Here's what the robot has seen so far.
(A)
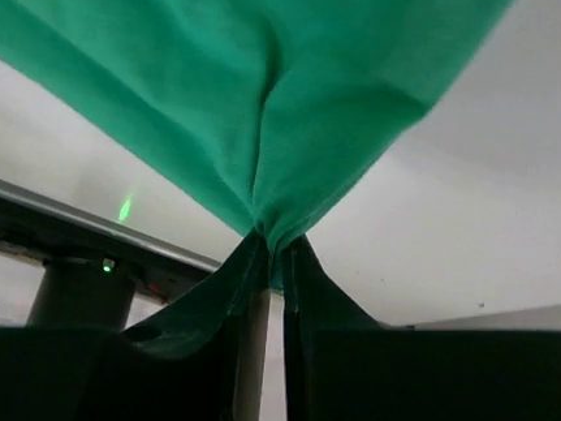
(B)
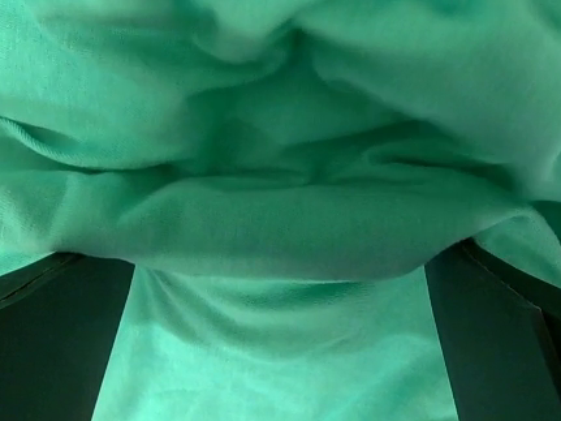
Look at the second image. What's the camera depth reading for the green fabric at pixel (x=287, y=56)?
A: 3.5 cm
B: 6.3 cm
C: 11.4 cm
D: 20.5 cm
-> C
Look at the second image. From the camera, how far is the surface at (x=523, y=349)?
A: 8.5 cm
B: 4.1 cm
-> A
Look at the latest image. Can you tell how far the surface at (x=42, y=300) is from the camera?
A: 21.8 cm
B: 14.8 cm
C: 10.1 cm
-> C
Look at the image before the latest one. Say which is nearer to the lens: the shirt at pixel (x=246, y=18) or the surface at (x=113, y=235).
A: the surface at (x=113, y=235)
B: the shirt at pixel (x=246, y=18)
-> B
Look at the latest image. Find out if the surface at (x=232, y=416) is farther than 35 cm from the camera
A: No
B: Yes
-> A
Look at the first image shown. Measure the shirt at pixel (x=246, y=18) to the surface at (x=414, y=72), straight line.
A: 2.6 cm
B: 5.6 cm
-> B
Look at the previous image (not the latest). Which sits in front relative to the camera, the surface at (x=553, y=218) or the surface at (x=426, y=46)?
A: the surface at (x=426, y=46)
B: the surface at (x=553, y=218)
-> A
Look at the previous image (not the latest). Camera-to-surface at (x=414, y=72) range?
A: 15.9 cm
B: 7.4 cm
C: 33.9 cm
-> A
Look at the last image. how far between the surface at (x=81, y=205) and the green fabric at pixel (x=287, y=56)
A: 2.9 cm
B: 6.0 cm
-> B
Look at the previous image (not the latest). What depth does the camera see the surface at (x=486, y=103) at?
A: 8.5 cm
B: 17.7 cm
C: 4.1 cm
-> B
